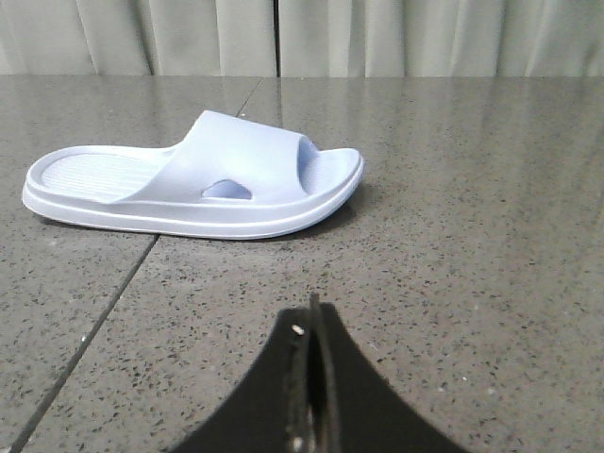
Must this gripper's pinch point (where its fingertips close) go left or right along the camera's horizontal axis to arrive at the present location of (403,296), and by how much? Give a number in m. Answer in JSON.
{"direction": "right", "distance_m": 0.052}

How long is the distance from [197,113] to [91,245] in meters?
0.289

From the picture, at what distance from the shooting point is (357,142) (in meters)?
0.452

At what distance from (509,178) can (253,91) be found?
37.9 cm

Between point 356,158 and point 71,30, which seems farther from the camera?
point 71,30

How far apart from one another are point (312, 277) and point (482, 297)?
0.090 meters

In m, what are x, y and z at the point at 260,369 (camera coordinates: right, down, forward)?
(-0.007, 0.028, 0.084)

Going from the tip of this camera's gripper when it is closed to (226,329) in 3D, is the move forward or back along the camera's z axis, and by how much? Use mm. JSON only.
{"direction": "forward", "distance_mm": 108}

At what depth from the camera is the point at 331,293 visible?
0.247 metres

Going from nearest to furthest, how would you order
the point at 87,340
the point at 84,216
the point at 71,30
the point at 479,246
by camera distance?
the point at 87,340 → the point at 479,246 → the point at 84,216 → the point at 71,30

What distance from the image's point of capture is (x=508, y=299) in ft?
0.790

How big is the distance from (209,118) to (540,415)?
10.05 inches

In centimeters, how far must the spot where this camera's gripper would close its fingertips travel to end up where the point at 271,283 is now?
14.1

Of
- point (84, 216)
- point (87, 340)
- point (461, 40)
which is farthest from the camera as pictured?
point (461, 40)

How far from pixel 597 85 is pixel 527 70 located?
9.3cm

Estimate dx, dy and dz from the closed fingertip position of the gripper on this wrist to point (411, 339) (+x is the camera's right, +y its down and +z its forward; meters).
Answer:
(0.049, 0.026, 0.100)

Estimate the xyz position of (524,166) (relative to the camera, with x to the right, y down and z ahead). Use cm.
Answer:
(18.8, -4.1, 39.1)

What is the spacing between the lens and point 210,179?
290 mm

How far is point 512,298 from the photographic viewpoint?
241 mm

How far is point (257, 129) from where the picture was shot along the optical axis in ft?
1.079

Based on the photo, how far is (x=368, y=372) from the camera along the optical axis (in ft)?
0.271

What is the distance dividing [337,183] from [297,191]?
0.029 m

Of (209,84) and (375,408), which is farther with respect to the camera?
(209,84)

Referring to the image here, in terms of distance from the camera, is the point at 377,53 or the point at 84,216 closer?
the point at 84,216

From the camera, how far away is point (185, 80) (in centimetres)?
69.3

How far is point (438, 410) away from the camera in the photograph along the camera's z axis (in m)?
0.183

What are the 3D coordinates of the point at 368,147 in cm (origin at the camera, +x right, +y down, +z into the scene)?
(6.5, -6.4, 43.8)
